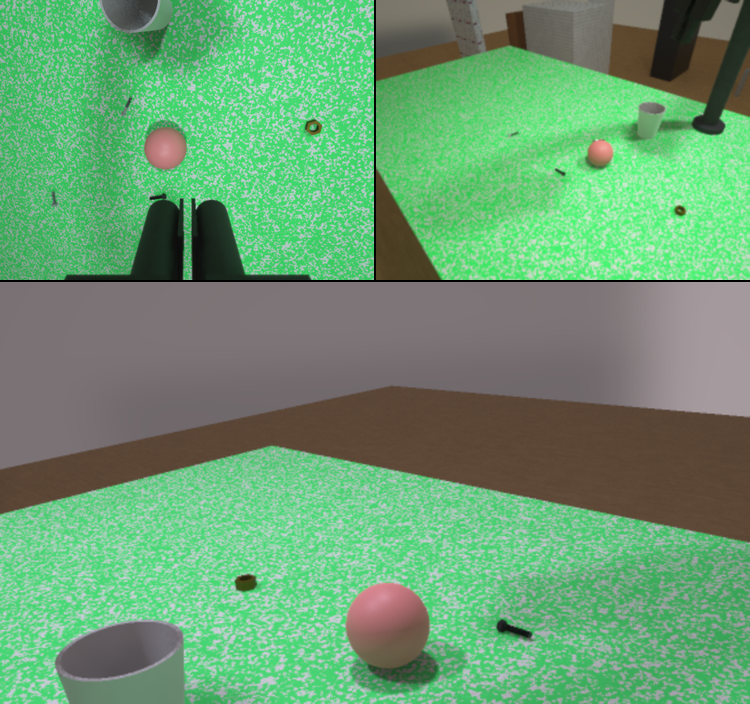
- Let me know the depth of the cup near 137,14. [centimeters] Leave out the unit.
= 37.5
- Let me know the depth of the nut near 316,130. [centimeters] Leave out the unit.
= 37.6
- Let me know the depth of the spot at 76,66. [centimeters] Leave out the unit.
= 43.2
- Let me know the depth of the spot at 125,173. [centimeters] Leave out the unit.
= 47.6
- Let me know the depth of the ball near 165,148. [centimeters] Leave out the unit.
= 37.3
- Let me know the depth of the bolt near 125,108. [centimeters] Leave out the unit.
= 42.9
